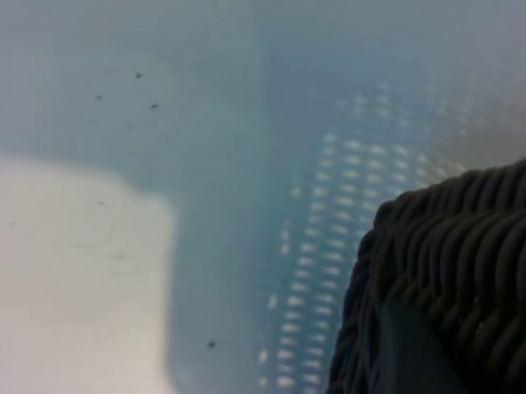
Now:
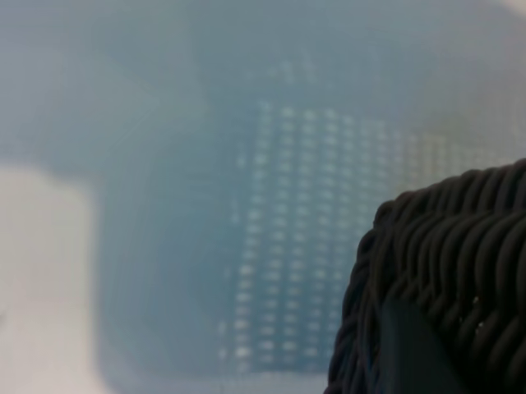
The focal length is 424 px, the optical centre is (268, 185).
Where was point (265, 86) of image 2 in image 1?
out of view
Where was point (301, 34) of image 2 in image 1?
out of view
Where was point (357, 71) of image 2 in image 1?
out of view
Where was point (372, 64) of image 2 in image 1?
out of view
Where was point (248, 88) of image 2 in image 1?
out of view
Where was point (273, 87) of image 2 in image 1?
out of view
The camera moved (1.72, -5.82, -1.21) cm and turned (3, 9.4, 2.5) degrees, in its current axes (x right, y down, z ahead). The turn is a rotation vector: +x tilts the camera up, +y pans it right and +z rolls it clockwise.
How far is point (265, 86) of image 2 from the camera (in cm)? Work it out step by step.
Match in image 1: out of view, so can't triangulate
Depth by eye ≈ 26.0 cm
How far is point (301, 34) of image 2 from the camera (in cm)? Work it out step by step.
Match in image 1: out of view, so can't triangulate
Depth by eye ≈ 26.4 cm
